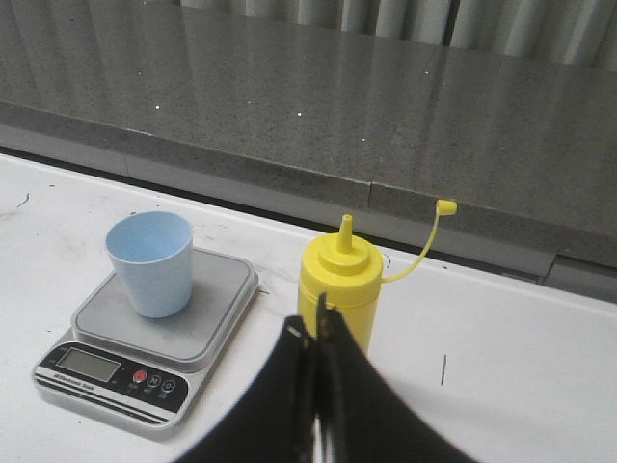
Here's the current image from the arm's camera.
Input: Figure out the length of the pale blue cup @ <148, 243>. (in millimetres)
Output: Somewhere around 97 mm.
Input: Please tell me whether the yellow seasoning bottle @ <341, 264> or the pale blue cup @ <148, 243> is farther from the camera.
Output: That's the pale blue cup.
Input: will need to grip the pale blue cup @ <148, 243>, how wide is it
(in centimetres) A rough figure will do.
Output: I'd say 6 cm.
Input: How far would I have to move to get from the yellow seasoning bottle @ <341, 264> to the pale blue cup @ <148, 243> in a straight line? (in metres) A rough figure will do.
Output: About 0.21 m, straight-line.
